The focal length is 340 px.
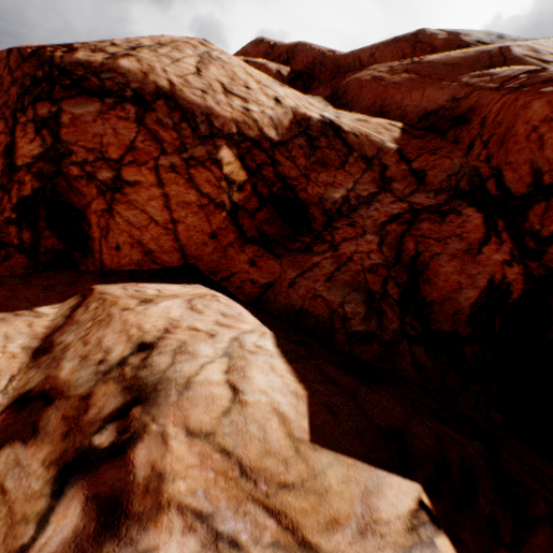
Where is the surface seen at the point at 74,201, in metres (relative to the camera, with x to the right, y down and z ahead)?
(-4.70, -1.77, 7.97)

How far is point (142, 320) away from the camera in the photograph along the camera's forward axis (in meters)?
5.71

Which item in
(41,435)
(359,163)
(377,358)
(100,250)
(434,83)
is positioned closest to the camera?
(41,435)

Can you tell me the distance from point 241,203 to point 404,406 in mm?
5704

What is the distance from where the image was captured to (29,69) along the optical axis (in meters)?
8.01

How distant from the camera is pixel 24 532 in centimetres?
350

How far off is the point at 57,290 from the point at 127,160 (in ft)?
10.6

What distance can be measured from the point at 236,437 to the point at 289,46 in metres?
24.1

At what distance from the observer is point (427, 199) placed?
888 centimetres

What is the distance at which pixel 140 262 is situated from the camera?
831 cm

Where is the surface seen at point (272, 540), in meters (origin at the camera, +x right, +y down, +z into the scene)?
(-0.04, 2.55, 3.51)

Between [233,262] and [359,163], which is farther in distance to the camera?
[359,163]

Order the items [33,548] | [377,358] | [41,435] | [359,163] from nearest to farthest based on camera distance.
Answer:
[33,548], [41,435], [377,358], [359,163]

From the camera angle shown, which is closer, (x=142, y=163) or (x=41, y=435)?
(x=41, y=435)

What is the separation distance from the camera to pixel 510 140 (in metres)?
7.94

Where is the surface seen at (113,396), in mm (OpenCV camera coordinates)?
(-2069, 1508, 4500)

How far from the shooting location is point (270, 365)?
16.8ft

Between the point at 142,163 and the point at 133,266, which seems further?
the point at 133,266

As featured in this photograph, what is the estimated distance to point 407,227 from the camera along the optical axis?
858 centimetres

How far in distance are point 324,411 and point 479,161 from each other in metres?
7.79

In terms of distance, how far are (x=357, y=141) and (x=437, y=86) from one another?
509cm

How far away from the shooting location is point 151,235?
814cm

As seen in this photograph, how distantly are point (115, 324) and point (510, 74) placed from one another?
487 inches
